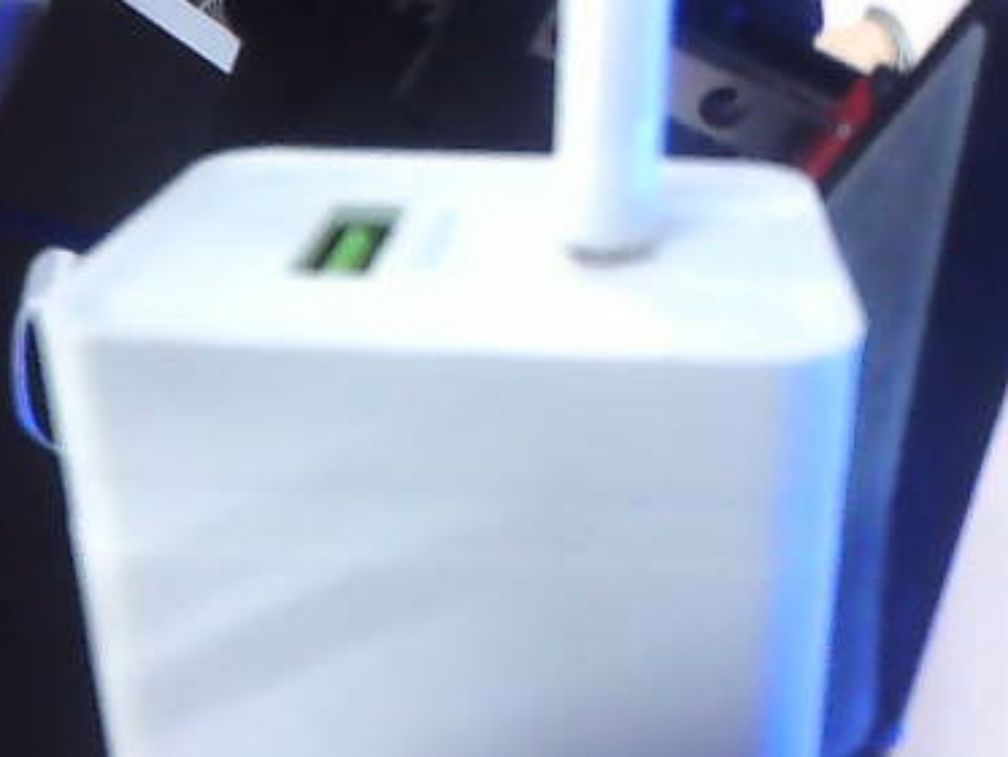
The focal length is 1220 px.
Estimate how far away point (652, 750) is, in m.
0.069
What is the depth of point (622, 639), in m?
0.066
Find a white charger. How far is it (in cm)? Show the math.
Location: (458, 450)
Edges: (34, 316), (834, 247)
Size in the image = √((834 − 34)² + (316 − 247)²) = 803 px
Physical size ≈ 4.4 cm
Depth = focal length × physical size / size in the image = 1220 × 4.4 / 803 = 6.7 cm
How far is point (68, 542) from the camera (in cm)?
38.3
